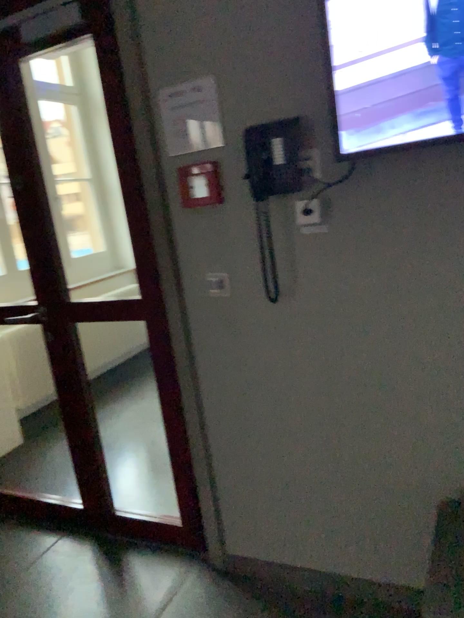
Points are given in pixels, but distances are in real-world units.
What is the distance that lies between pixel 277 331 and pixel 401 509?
708 mm

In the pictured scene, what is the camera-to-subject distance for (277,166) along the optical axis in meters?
1.51

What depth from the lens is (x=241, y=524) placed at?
1988 millimetres

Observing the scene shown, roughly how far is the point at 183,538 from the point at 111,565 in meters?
0.32

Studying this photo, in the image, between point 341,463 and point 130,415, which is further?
point 130,415

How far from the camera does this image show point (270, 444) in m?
1.85

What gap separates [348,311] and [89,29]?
1.26 m

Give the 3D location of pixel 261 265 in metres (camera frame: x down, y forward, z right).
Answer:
(-0.12, 1.69, 0.10)

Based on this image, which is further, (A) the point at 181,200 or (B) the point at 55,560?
(B) the point at 55,560

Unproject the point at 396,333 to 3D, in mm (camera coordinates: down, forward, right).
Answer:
(93, 1549, 497)

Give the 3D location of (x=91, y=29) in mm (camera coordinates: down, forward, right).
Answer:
(-898, 1694, -457)

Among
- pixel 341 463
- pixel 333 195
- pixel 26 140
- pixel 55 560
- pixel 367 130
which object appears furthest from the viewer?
pixel 55 560

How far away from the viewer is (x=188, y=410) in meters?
1.95

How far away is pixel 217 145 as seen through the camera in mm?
1650

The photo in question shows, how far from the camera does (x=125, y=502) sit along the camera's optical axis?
261 cm

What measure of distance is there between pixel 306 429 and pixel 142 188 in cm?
103

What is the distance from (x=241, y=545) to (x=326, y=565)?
0.34 m

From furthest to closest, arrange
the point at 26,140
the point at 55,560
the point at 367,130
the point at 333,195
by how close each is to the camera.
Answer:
1. the point at 55,560
2. the point at 26,140
3. the point at 333,195
4. the point at 367,130

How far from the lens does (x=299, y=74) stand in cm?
149

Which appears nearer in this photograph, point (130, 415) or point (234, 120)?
point (234, 120)

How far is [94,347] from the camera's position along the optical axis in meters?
4.52

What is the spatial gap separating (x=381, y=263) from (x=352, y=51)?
0.59m

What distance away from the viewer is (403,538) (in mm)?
1705
